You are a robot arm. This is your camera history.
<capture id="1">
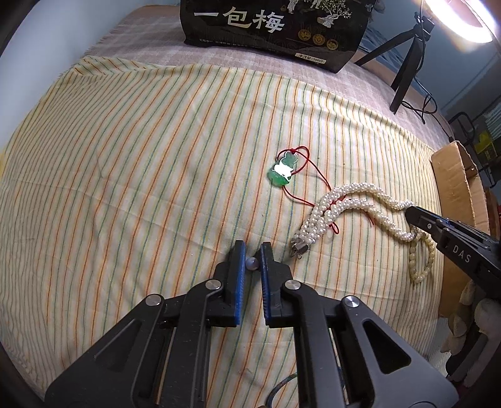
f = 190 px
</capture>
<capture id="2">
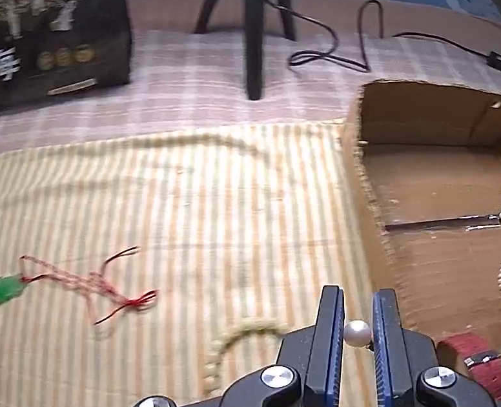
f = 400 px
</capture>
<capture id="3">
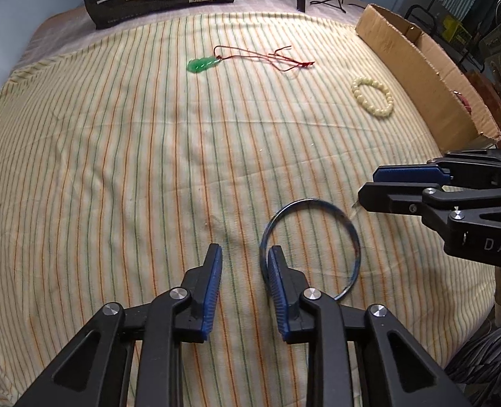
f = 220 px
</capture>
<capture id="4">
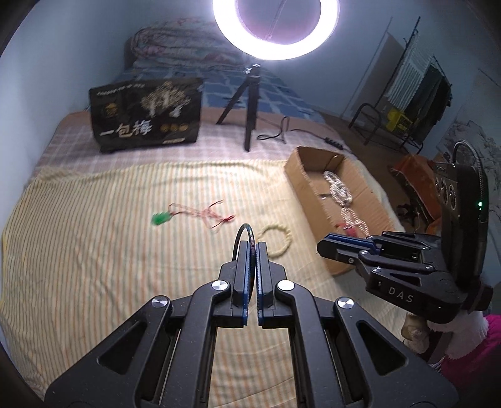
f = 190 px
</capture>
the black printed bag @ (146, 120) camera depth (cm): 32.1
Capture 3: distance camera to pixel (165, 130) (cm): 14.8
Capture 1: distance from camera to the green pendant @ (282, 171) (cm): 14.5
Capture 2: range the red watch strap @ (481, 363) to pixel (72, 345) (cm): 22.8
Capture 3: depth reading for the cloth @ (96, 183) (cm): 12.7
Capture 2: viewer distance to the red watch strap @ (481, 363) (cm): 15.3
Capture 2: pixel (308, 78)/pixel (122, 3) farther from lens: pixel (308, 78)
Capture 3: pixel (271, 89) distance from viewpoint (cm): 17.6
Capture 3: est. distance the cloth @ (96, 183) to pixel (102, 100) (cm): 8.5
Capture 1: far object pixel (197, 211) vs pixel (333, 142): pixel (333, 142)
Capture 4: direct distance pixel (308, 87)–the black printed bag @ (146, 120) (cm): 184.9
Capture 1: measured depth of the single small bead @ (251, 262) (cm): 11.5
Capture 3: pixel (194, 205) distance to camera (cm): 13.4
